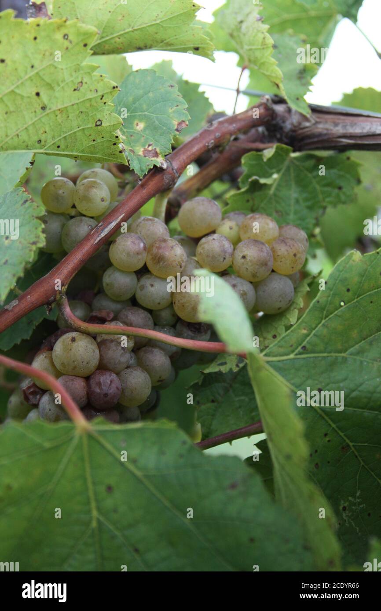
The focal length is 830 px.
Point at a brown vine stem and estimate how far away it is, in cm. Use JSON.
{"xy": [230, 435], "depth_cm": 26.7}
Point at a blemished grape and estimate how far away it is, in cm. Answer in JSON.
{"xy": [76, 354], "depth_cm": 24.8}
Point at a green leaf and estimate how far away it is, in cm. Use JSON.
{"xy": [293, 463], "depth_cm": 21.7}
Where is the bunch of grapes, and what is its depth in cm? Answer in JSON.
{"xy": [147, 296], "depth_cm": 26.8}
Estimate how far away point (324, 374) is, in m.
0.258
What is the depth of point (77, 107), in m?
0.251
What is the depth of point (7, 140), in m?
0.255
